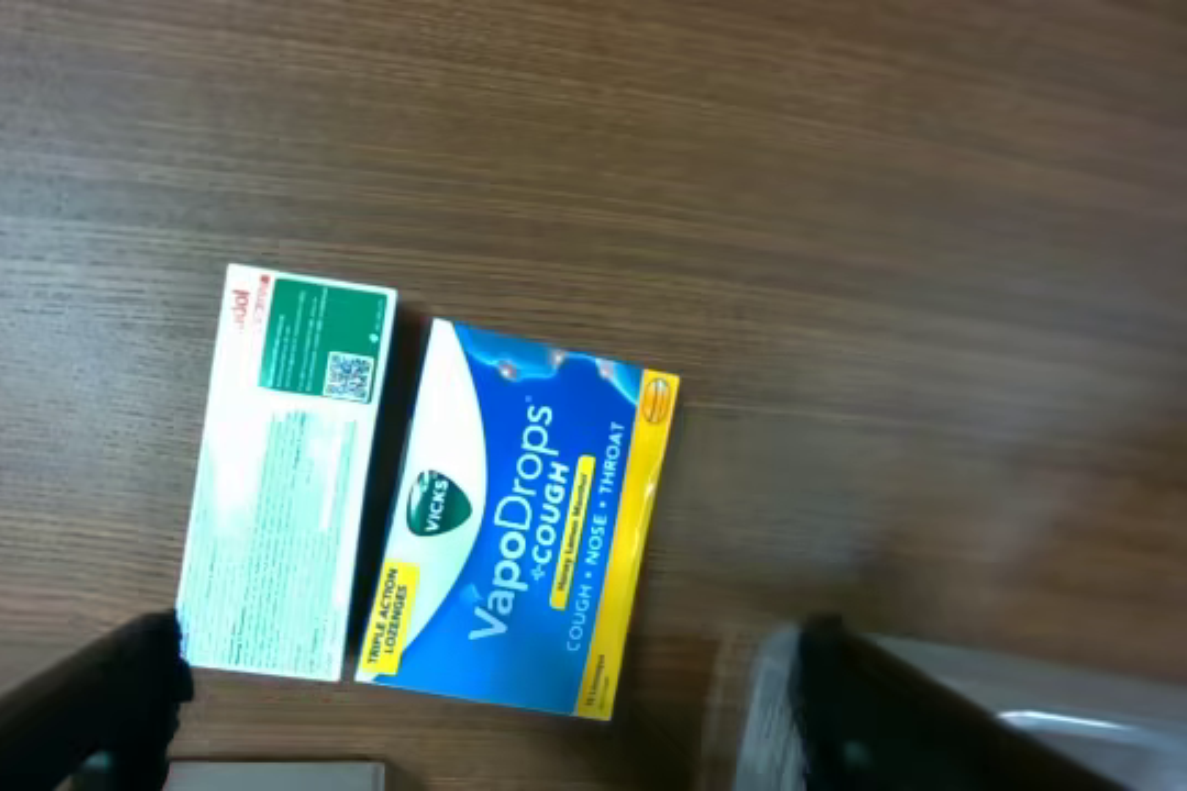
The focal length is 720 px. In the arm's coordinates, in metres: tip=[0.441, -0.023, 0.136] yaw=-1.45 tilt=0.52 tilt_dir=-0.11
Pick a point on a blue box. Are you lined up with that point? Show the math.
Blue box: at (524, 528)
Going straight down, the gripper lands at: (436, 530)
Error right in the image: about 0.027 m
Error up in the image: about 0.001 m
Image right, in the arm's axes = (cos(yaw), sin(yaw)) = (cos(-1.45), sin(-1.45)) = (0.121, -0.993)
Image up, in the arm's axes = (-sin(yaw), cos(yaw)) = (0.993, 0.121)
Move = error right * image right + error up * image up = 0.027 * (0.121, -0.993) + 0.001 * (0.993, 0.121) = (0.004, -0.027) m
Goal = tip + move = (0.441, -0.023) + (0.004, -0.027) = (0.445, -0.050) m
Distance to move = sqrt(0.004^2 + (-0.027)^2) = 0.027 m
Lined up (within 0.02 m)? 0.027 >= 0.02, so no
